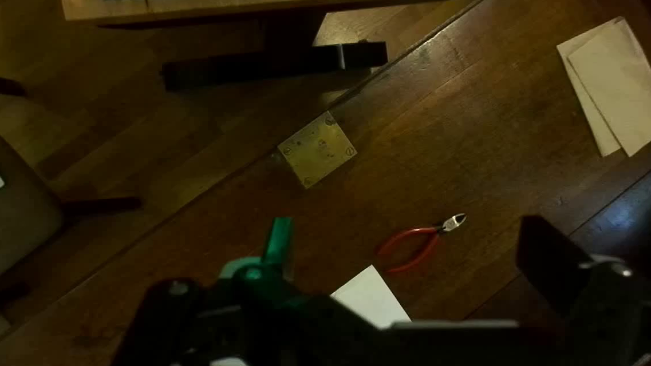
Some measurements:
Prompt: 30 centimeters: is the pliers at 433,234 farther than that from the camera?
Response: yep

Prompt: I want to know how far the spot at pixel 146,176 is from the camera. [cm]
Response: Around 124.0 centimeters.

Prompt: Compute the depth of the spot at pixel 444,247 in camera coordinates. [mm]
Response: It's 561 millimeters away.

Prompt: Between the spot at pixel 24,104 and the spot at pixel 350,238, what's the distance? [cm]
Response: Around 112.9 centimeters, point to point.

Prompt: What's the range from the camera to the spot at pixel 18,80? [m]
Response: Depth: 1.182 meters.

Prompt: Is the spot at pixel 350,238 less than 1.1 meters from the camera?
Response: yep

